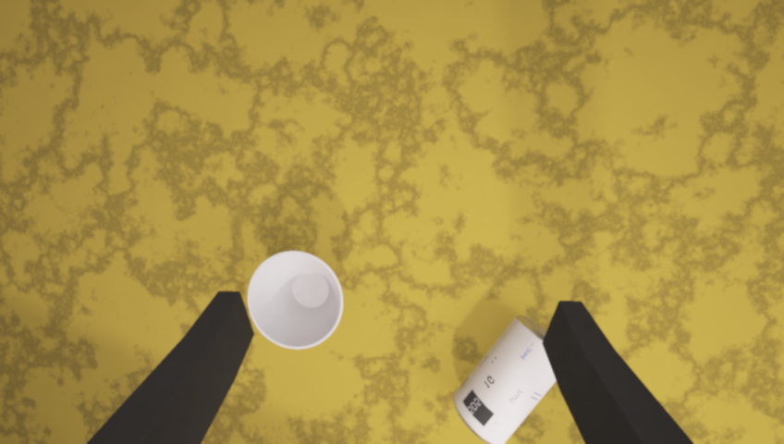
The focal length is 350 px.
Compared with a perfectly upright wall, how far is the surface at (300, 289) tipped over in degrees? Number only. 90
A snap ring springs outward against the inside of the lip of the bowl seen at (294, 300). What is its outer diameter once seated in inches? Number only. 4
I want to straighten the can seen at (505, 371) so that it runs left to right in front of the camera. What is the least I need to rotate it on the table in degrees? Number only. 54
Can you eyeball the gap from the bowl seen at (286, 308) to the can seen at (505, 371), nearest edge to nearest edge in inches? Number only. 6
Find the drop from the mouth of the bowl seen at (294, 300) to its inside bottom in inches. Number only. 2
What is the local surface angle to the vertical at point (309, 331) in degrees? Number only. 29
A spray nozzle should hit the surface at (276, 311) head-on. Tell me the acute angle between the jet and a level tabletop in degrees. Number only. 29
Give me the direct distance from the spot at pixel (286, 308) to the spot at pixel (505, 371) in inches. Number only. 10
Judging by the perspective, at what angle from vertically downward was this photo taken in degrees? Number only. 7
